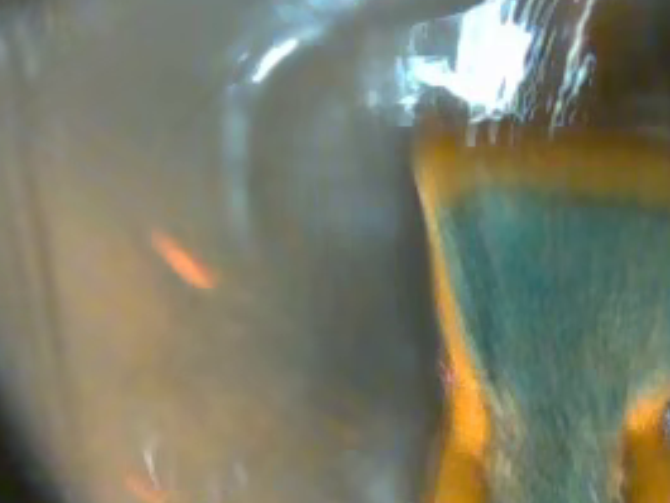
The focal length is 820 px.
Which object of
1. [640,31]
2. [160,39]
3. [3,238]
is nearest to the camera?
[640,31]

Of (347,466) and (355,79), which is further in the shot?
(347,466)

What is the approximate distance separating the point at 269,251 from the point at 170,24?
0.141 ft

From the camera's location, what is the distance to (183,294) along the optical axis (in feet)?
0.539

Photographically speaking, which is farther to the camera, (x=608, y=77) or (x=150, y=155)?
(x=150, y=155)

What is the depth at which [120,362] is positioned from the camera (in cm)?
17.5

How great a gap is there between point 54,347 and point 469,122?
0.098m

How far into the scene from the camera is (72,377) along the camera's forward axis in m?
0.179

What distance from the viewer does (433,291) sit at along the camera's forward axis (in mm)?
148

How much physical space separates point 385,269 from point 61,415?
0.264 feet

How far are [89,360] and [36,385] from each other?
0.015 metres

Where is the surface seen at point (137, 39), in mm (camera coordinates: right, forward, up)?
(-33, 149, 37)

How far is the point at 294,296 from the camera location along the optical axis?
0.158 meters

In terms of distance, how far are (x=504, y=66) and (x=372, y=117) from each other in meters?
0.024

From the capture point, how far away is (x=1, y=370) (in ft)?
0.602

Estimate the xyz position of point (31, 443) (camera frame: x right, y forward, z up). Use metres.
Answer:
(-0.064, 0.188, -0.041)

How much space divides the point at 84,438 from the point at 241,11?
0.321ft

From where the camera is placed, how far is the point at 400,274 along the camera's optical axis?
5.88 inches

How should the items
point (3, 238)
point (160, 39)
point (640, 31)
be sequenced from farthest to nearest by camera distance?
point (3, 238) > point (160, 39) > point (640, 31)

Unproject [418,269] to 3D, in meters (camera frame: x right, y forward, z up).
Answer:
(0.015, 0.148, -0.003)

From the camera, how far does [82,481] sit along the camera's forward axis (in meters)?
0.189

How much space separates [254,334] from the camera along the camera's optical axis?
6.42 inches
